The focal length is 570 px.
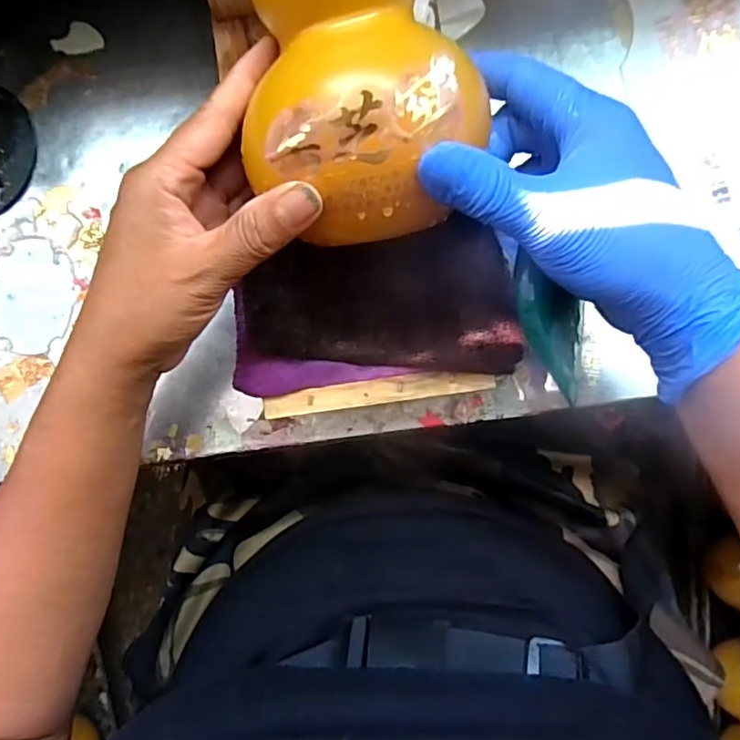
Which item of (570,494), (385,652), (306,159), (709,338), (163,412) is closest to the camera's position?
(306,159)

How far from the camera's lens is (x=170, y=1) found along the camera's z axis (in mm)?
356

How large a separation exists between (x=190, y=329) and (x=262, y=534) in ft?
0.659

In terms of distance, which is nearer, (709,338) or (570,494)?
(709,338)

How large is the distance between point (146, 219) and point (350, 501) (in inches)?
9.51

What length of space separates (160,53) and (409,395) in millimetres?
270

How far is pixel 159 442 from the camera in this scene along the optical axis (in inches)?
13.17

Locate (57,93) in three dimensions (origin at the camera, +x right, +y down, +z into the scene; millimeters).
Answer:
(-201, -178, 347)

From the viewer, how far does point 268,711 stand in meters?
0.213

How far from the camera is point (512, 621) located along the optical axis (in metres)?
0.305

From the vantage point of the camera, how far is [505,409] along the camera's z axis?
0.339 metres

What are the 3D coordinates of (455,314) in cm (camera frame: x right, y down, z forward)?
(4.0, -2.7, 28.9)

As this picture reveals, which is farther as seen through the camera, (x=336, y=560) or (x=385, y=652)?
(x=336, y=560)

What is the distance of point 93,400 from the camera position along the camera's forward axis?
0.776 feet

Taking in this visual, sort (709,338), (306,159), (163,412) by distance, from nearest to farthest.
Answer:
(306,159) < (709,338) < (163,412)

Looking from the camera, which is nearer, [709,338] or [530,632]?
[709,338]

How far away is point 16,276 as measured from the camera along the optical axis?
338mm

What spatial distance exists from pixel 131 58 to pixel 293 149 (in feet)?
0.747

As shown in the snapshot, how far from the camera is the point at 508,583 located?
0.324 metres

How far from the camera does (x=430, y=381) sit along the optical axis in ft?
0.994

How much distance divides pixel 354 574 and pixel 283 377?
0.403ft

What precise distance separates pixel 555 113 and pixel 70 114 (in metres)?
0.292

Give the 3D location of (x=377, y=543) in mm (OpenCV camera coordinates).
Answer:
(3, 103, 342)
